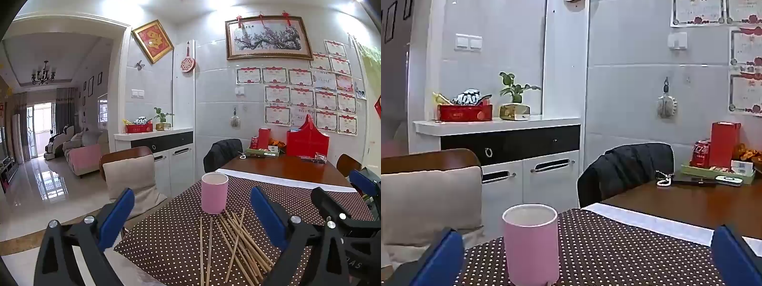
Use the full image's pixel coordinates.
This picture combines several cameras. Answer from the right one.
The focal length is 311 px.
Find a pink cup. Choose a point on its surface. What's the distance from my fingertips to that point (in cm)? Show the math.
Where the fingertips would meet: at (589, 226), depth ≈ 12.9 cm
Pink cup: at (531, 244), depth ≈ 40.2 cm
Ahead = object depth - fingertip depth = 40.2 - 12.9 = 27.3 cm
Right of the fingertips ≈ -7.7 cm
Down from the fingertips ≈ 10.5 cm
Total distance = sqrt(ahead^2 + right^2 + down^2) = sqrt(27.3^2 + (-7.7)^2 + 10.5^2) = 30.2 cm
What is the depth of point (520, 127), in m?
1.45
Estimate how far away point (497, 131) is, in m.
1.36
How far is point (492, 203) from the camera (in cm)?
137.2
